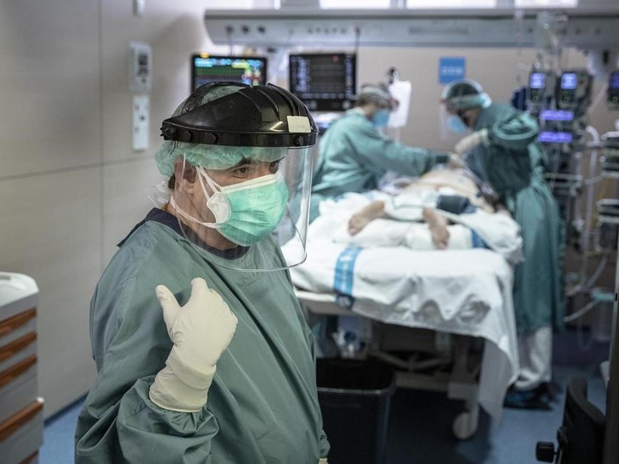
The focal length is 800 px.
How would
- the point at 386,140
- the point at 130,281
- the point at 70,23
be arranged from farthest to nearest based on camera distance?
the point at 386,140 → the point at 70,23 → the point at 130,281

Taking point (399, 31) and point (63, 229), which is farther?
point (399, 31)

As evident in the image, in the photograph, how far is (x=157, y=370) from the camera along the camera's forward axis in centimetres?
152

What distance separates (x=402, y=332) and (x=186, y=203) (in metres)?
2.52

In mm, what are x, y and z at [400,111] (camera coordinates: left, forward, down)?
(-557, 4923, -744)

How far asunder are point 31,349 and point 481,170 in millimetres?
3028

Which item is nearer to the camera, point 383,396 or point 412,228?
point 383,396

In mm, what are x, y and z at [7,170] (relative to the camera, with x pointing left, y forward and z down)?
(1270, 3327, -257)

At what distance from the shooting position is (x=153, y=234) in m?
1.61

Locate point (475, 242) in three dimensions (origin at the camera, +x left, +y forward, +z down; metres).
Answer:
(-0.80, 3.86, 0.05)

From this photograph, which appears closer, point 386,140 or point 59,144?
point 59,144

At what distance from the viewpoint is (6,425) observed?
273cm

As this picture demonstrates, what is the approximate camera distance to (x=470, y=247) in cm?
384

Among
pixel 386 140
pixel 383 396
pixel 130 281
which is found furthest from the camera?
pixel 386 140

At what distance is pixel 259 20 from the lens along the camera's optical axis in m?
5.06

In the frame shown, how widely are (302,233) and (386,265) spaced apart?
1.66 m

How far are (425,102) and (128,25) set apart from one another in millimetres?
2767

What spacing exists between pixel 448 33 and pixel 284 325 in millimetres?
3538

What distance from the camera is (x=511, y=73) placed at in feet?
20.1

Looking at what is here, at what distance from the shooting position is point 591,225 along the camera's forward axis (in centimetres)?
605

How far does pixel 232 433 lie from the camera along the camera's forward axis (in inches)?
63.0

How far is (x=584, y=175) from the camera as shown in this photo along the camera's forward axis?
239 inches

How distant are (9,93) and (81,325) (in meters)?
1.28
